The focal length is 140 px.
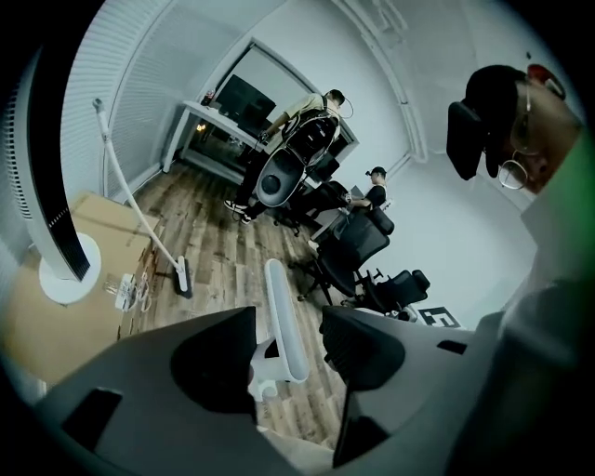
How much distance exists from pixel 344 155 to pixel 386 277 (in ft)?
8.249

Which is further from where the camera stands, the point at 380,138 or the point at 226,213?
the point at 380,138

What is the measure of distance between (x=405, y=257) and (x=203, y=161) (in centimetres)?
393.2

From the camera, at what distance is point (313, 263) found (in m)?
1.903

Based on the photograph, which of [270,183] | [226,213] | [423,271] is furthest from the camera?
[423,271]

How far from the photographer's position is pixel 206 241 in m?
1.050

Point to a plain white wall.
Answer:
(438, 233)

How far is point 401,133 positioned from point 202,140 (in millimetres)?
3927

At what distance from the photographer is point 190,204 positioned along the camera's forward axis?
114.2 centimetres

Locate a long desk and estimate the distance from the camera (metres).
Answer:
(215, 119), 0.954 metres

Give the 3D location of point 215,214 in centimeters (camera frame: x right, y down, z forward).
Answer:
(-80.9, -24.8, 131.4)

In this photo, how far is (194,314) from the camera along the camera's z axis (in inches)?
26.03

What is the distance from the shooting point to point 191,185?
1.318m

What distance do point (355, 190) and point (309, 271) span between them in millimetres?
1959

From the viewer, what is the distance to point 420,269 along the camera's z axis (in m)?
2.091

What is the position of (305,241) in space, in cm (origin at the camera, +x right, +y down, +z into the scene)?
(18.2, 4.6, 234.8)

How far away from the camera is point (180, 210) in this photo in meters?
1.029

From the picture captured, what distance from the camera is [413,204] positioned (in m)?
2.457

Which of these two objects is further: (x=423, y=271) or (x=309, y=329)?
(x=423, y=271)
